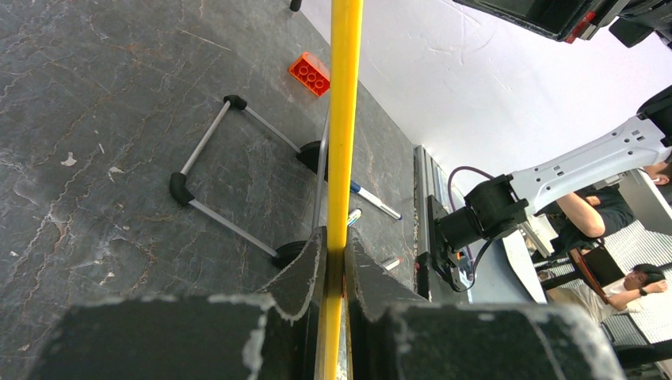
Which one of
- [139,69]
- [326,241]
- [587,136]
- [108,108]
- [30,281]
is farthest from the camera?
[587,136]

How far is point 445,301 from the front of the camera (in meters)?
0.492

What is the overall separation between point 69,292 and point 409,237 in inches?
16.71

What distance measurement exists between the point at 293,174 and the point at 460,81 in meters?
0.536

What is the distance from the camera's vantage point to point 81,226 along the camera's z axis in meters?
0.193

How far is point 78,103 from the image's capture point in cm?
22.9

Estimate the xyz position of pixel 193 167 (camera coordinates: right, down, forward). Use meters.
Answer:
(-0.120, -0.020, 0.277)

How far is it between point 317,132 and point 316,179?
0.092 meters

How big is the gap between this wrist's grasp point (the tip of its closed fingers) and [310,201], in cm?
22.8

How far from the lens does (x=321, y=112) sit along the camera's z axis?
0.513 m

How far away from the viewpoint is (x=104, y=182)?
0.215m

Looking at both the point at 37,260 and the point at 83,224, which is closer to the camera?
the point at 37,260

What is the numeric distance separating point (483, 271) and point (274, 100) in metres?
0.546

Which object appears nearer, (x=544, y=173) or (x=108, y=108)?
(x=108, y=108)

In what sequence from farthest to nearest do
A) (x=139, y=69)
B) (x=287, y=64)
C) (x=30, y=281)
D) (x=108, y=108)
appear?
(x=287, y=64)
(x=139, y=69)
(x=108, y=108)
(x=30, y=281)

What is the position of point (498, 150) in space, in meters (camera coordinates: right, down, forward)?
(0.384, -0.100, 0.836)

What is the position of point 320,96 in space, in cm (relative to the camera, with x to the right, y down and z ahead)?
(-3.3, -14.9, 53.9)

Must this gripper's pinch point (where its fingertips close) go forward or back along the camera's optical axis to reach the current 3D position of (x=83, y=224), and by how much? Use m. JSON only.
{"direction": "forward", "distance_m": 0.045}

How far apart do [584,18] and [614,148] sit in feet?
1.149

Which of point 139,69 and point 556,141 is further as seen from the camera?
point 556,141

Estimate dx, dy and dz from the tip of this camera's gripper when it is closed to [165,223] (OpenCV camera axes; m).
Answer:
(-0.118, 0.004, 0.083)

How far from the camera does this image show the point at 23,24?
22.8 cm

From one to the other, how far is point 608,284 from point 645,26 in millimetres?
3182

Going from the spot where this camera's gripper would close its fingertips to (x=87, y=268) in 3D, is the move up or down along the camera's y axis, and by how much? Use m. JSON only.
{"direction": "down", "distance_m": 0.024}

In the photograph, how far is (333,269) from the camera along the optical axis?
9.6cm

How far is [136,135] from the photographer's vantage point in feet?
0.821

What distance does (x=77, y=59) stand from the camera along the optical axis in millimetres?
245
